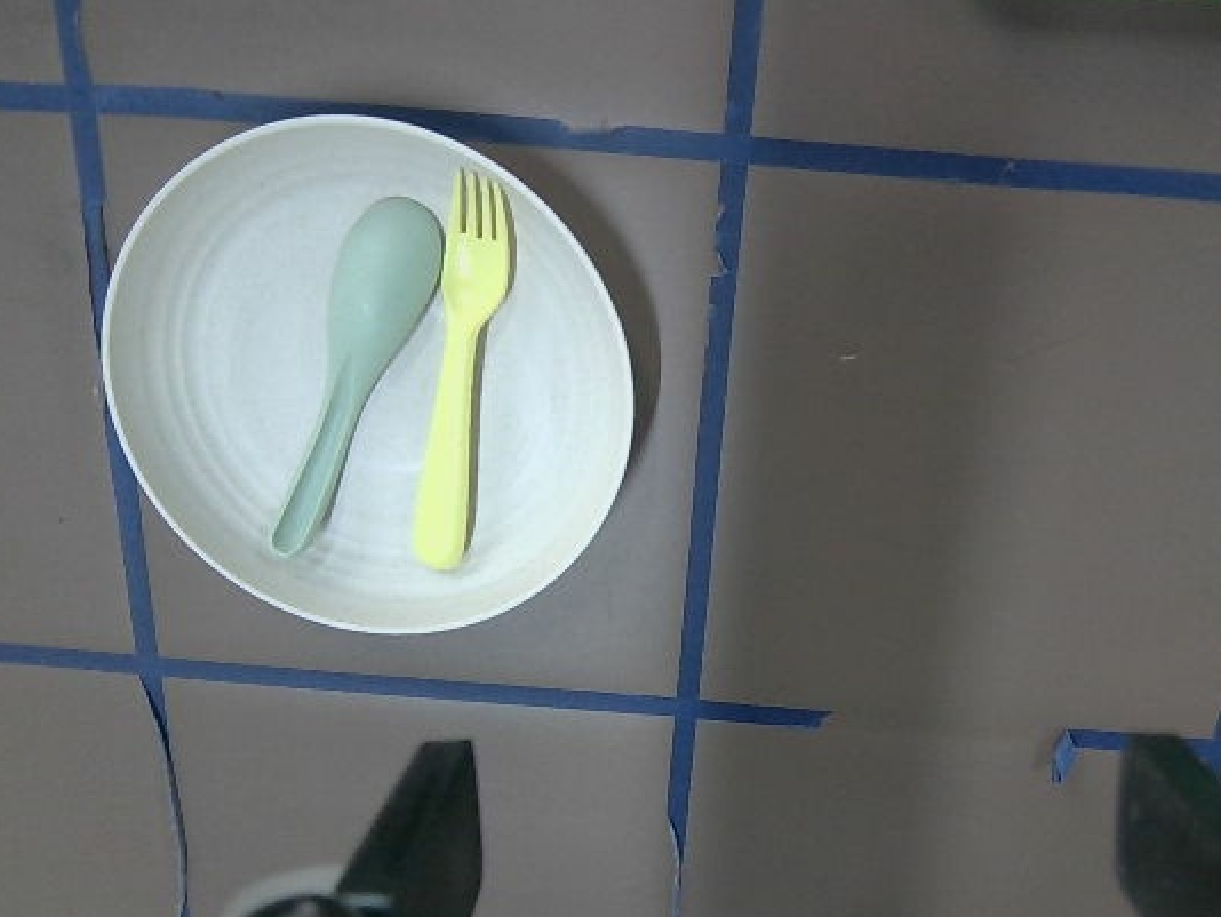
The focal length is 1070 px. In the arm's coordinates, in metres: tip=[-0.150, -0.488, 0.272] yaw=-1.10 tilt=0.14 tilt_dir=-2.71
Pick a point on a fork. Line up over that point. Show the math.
Fork: pixel (453, 369)
Going straight down, the gripper lands at: (766, 360)
Error right in the picture ≈ -0.120 m
Error up in the picture ≈ 0.000 m
Picture right, in the arm's axes = (cos(yaw), sin(yaw)) = (cos(-1.10), sin(-1.10)) = (0.454, -0.891)
Picture up, in the arm's axes = (-sin(yaw), cos(yaw)) = (0.891, 0.454)
Move = error right × picture right + error up × picture up = -0.120 × (0.454, -0.891) + 0.000 × (0.891, 0.454) = (-0.054, 0.107) m
Target = tip + move = (-0.150, -0.488) + (-0.054, 0.107) = (-0.204, -0.381) m
Distance to move = √((-0.054)² + 0.107²) = 0.120 m
Lined up to begin with (within 0.02 m)? 0.120 ≥ 0.02, so no
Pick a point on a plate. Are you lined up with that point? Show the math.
Plate: pixel (220, 506)
Going straight down, the gripper lands at: (766, 360)
Error right in the picture ≈ -0.216 m
Error up in the picture ≈ -0.053 m
Picture right, in the arm's axes = (cos(yaw), sin(yaw)) = (cos(-1.10), sin(-1.10)) = (0.454, -0.891)
Picture up, in the arm's axes = (-sin(yaw), cos(yaw)) = (0.891, 0.454)
Move = error right × picture right + error up × picture up = -0.216 × (0.454, -0.891) + (-0.053) × (0.891, 0.454) = (-0.145, 0.168) m
Target = tip + move = (-0.150, -0.488) + (-0.145, 0.168) = (-0.295, -0.320) m
Distance to move = √((-0.145)² + 0.168²) = 0.222 m
Lined up (within 0.02 m)? 0.222 ≥ 0.02, so no
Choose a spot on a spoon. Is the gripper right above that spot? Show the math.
Spoon: pixel (346, 369)
Going straight down, the gripper lands at: (766, 360)
Error right in the picture ≈ -0.161 m
Error up in the picture ≈ 0.001 m
Picture right, in the arm's axes = (cos(yaw), sin(yaw)) = (cos(-1.10), sin(-1.10)) = (0.454, -0.891)
Picture up, in the arm's axes = (-sin(yaw), cos(yaw)) = (0.891, 0.454)
Move = error right × picture right + error up × picture up = -0.161 × (0.454, -0.891) + 0.001 × (0.891, 0.454) = (-0.072, 0.144) m
Target = tip + move = (-0.150, -0.488) + (-0.072, 0.144) = (-0.222, -0.344) m
Distance to move = √((-0.072)² + 0.144²) = 0.161 m
Lined up (within 0.02 m)? 0.161 ≥ 0.02, so no
